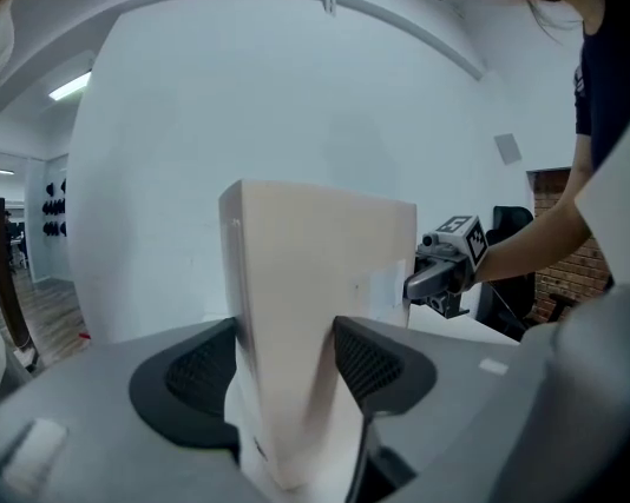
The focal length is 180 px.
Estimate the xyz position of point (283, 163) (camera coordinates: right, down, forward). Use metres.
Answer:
(-0.088, -0.262, 0.479)

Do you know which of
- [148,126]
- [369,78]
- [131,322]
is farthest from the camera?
[369,78]

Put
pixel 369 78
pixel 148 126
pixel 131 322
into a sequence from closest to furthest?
1. pixel 148 126
2. pixel 131 322
3. pixel 369 78

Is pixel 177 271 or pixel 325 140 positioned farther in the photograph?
pixel 325 140

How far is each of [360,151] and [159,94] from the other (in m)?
0.70

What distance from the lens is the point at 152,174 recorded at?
36.4 cm

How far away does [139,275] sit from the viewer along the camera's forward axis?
1.331 feet

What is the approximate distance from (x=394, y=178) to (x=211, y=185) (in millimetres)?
615

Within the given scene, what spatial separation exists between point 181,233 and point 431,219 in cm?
91.1

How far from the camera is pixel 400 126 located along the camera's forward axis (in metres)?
0.57

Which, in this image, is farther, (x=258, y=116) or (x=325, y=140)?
(x=325, y=140)

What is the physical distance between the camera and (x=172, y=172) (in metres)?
0.38

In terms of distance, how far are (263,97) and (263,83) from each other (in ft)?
0.19

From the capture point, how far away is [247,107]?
0.41 metres

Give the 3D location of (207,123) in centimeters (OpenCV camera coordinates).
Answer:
(-31.0, -37.9, 38.2)

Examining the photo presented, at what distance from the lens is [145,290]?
42.0 centimetres

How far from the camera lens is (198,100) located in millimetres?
355

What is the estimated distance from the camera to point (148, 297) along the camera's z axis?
42.6cm

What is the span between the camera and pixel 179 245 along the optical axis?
433 mm

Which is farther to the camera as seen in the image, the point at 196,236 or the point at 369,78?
the point at 369,78

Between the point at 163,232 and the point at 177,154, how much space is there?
0.786ft

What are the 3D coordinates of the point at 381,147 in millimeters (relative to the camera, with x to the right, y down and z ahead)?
(248, -362, 563)

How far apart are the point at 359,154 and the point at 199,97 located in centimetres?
55.3
